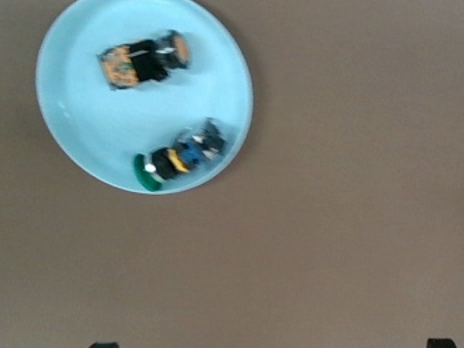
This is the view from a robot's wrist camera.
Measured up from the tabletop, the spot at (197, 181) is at 0.8 inches.
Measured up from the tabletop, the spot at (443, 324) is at 0.0 inches.
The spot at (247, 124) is 0.7 inches above the tabletop.
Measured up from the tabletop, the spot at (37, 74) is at 0.6 inches.
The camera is 18.1 inches above the tabletop.
